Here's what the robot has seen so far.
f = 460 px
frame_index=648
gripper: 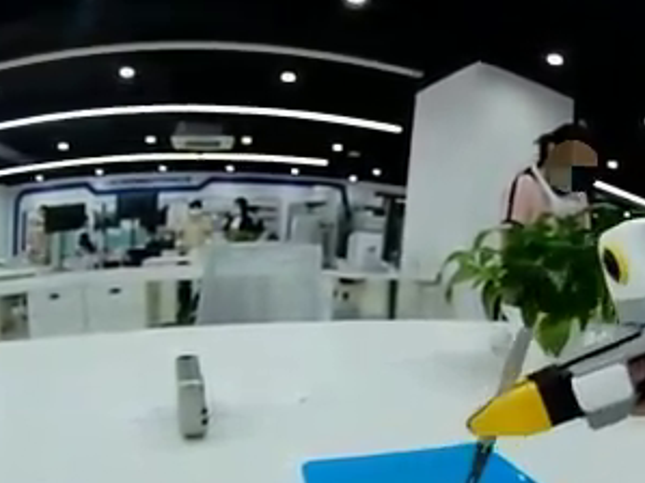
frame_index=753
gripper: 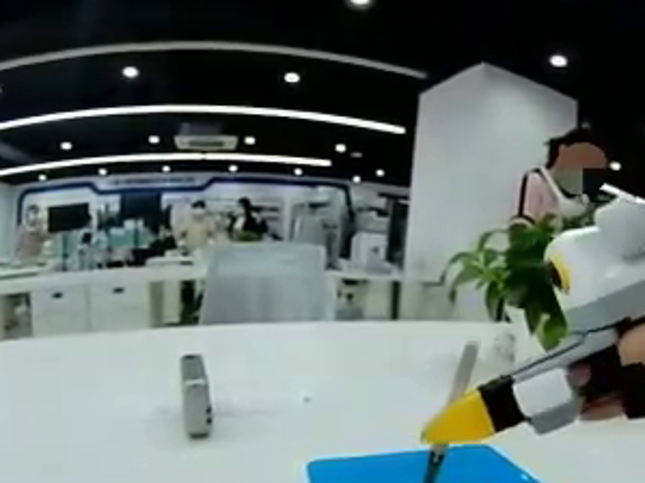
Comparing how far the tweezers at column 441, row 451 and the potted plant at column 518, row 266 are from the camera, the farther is the potted plant.
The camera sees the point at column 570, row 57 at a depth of 311 centimeters.
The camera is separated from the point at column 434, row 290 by 345 centimeters.
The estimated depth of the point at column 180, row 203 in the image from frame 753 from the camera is 531 centimeters.
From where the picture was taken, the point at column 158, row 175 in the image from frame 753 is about 534 centimeters away.
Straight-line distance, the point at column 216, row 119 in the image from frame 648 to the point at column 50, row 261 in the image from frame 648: 253 centimeters.
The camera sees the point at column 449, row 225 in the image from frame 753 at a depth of 350 centimeters.
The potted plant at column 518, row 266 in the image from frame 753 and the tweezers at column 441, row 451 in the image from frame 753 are 55 centimeters apart.
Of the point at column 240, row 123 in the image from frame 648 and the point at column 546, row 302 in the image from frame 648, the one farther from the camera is the point at column 240, row 123 in the image from frame 648.
